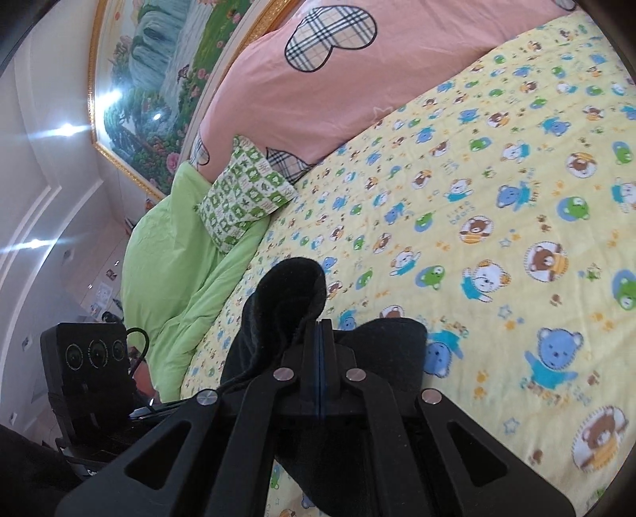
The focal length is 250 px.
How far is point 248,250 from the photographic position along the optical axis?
2.305 ft

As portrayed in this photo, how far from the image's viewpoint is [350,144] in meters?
0.499

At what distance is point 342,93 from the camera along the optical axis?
0.425m

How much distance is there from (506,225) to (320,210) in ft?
1.238

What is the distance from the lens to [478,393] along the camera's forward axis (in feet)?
0.317

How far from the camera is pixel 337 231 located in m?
0.400

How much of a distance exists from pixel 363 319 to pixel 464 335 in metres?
0.110

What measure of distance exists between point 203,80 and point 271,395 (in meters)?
1.054

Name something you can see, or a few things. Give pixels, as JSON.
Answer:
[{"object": "pants", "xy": [286, 302]}]

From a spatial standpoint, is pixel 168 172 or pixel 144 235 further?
pixel 168 172

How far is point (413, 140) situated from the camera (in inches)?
12.50

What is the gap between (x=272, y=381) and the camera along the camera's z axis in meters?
0.074

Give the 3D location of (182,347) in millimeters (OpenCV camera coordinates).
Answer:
(-391, 245, 610)

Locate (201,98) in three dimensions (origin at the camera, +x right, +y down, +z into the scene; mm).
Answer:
(-463, -672, 745)

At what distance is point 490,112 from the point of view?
0.203 metres

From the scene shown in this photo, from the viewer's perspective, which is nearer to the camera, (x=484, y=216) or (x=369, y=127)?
(x=484, y=216)

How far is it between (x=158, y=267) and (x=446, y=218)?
0.895m

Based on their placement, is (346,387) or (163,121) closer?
(346,387)
